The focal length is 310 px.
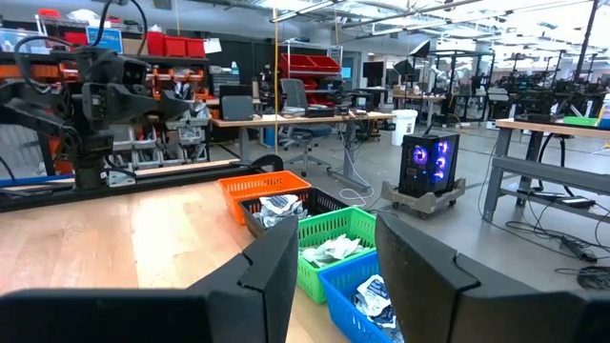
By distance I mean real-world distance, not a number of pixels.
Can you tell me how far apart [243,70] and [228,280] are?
446.8 centimetres

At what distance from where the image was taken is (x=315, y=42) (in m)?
4.836

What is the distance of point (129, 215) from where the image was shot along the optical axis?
56.6 centimetres

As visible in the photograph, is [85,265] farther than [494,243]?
No

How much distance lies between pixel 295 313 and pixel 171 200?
416mm

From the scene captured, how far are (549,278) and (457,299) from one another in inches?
81.98

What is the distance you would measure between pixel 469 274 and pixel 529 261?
218.3 cm

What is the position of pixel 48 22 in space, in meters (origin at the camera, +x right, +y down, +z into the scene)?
(-2.388, -1.393, 2.832)

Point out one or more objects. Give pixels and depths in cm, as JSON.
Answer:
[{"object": "office chair", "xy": [296, 97], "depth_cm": 305.0}, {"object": "glowing computer tower", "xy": [426, 164], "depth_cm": 225.2}]

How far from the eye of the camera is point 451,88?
4.626m

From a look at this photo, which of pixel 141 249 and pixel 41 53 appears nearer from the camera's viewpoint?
pixel 141 249

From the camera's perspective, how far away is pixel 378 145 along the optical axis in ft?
14.470

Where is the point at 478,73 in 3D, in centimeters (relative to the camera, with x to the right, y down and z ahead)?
(261.2, -149.9, 463.6)

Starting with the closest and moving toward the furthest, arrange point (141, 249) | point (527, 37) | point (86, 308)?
point (86, 308) → point (141, 249) → point (527, 37)

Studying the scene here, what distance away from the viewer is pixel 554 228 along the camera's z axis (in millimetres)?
2178

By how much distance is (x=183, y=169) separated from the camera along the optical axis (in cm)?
79.7

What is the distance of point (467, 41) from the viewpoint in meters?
4.821

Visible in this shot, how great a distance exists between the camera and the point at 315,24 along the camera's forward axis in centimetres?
478.7
